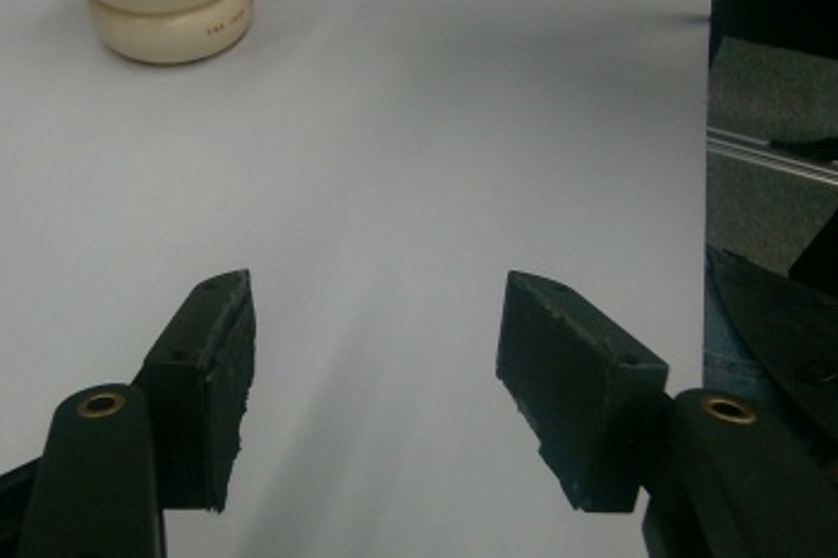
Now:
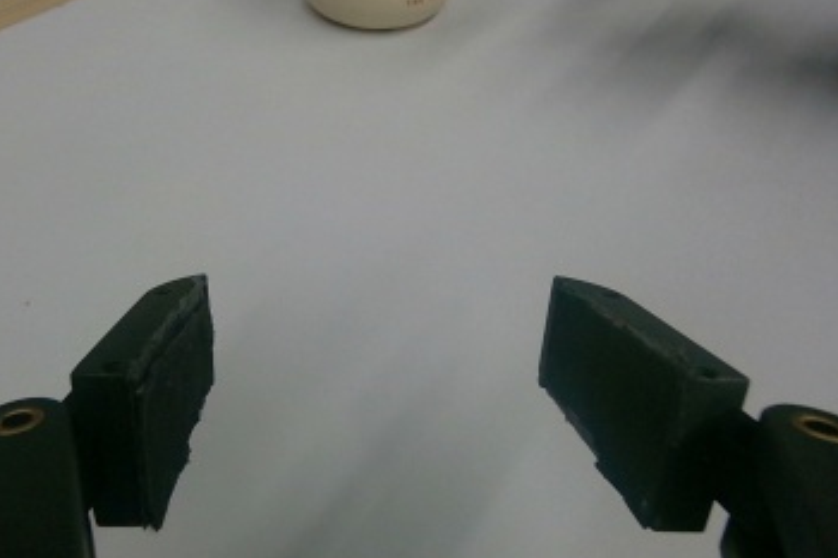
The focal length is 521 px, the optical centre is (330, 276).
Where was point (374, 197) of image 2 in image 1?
[205, 265]
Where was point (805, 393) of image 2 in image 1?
hidden
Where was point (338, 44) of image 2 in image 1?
[146, 85]
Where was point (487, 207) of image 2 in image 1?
[320, 251]
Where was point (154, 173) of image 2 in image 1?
out of view
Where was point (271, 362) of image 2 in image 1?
hidden
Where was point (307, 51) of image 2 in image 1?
[113, 100]
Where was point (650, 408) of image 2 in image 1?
on the gripper
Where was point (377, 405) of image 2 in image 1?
[235, 507]
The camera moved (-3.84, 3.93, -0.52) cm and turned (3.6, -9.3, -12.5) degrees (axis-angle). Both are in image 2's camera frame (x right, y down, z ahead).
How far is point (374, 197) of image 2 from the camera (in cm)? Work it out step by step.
Same point in image 1: (205, 265)
Lens distortion: small
With the camera's turn undone = (205, 265) rotated by (-3.6, 9.3, 12.5) degrees = (293, 280)
Disparity in y = 280 - 197 = 83 px
Pixels from centre = 280 - 276 = 4 px
Depth = (focal length * move down - pixels from centre * move ahead) / disparity = (521 * 3.93 - 4 * (-0.52)) / 83 = (2047.53 - (-2.08)) / 83 = 2049.61 / 83 = 24.7 cm
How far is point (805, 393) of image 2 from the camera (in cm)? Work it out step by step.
Same point in image 1: hidden, so can't triangulate
Estimated depth ~ 18.6 cm
